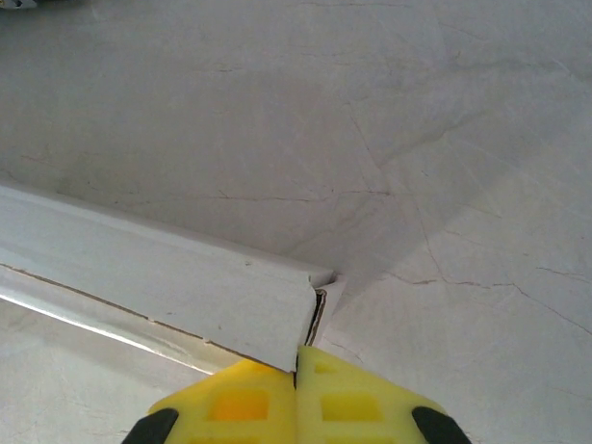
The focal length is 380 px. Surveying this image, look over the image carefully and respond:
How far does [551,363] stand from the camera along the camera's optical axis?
19.9cm

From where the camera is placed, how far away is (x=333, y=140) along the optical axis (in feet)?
0.733

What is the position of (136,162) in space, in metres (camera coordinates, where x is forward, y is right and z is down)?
(0.244, -0.104, -0.039)

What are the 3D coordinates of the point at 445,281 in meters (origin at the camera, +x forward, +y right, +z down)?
(0.209, 0.082, 0.033)

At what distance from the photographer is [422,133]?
0.707ft

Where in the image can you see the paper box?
(158, 273)

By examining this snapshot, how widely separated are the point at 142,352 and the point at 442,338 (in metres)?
0.181

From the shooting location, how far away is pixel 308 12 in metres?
0.230

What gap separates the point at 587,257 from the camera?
0.199m

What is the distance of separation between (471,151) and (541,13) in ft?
0.274

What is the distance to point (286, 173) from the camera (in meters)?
0.227

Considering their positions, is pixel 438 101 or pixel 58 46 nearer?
pixel 438 101

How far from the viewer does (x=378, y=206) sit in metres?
0.217

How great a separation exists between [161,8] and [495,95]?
0.701 feet

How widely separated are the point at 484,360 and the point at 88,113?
288 mm

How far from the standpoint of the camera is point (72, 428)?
9.53 inches

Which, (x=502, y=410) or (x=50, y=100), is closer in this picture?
(x=502, y=410)

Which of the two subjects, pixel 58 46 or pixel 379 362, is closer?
pixel 379 362
